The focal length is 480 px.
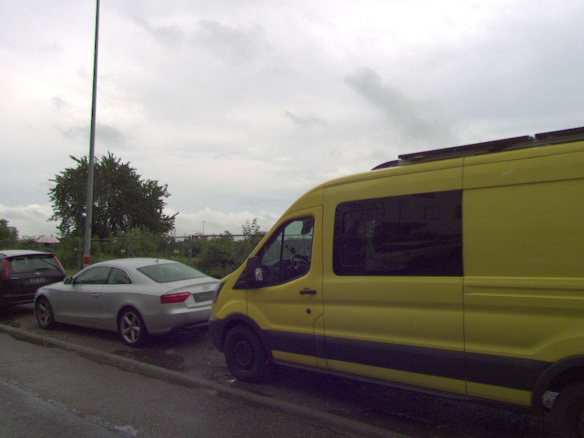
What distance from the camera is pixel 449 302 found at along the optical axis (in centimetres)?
419

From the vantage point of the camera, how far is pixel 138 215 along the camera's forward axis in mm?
48686

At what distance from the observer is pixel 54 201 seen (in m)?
50.2

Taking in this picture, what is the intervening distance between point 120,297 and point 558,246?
648cm

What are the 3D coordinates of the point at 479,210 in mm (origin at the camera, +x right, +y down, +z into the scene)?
(1539, -66, 4075)

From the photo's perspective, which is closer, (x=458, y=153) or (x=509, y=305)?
(x=509, y=305)

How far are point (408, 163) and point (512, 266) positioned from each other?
1267 millimetres

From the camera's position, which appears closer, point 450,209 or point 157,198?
point 450,209

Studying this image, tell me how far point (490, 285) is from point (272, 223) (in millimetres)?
2512

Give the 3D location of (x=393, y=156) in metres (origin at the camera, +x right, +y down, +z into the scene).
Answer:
(0.98, -0.59, 4.77)

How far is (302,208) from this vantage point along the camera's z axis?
532cm

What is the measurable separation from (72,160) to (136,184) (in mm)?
7473

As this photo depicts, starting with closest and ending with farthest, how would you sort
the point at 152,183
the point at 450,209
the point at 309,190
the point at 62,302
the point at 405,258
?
the point at 450,209 → the point at 405,258 → the point at 309,190 → the point at 62,302 → the point at 152,183

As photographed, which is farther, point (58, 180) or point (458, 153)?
point (58, 180)

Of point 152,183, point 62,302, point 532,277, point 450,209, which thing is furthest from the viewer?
point 152,183

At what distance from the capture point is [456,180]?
4222mm

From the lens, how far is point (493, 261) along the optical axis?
3989 millimetres

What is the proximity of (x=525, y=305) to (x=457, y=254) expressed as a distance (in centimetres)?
65

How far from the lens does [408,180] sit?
14.8 feet

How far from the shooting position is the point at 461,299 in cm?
413

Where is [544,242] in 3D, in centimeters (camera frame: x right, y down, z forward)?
(190, 18, 376)

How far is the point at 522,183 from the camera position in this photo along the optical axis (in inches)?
154

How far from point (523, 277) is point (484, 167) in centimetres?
91
